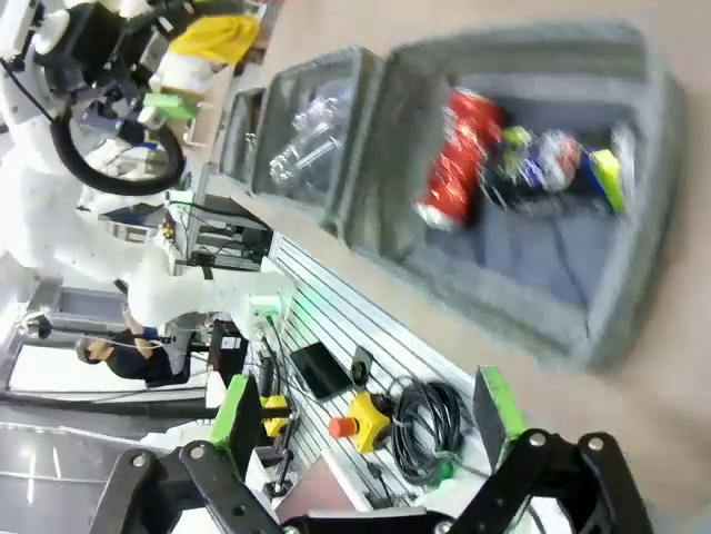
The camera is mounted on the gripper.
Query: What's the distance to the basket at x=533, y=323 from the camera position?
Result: It's roughly 29.7 cm from the lens.
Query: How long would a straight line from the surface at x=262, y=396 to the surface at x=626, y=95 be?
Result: About 102.8 cm.
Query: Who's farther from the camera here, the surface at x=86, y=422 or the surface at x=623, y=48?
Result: It's the surface at x=86, y=422.
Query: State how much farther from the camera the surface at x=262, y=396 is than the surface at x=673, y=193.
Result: About 82.2 cm further away.
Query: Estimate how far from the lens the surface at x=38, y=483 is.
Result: The camera is 212.3 cm from the surface at x=38, y=483.
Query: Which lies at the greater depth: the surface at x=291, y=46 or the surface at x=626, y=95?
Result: The surface at x=291, y=46, by depth.
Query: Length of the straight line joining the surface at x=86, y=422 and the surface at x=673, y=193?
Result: My estimate is 403.7 cm.
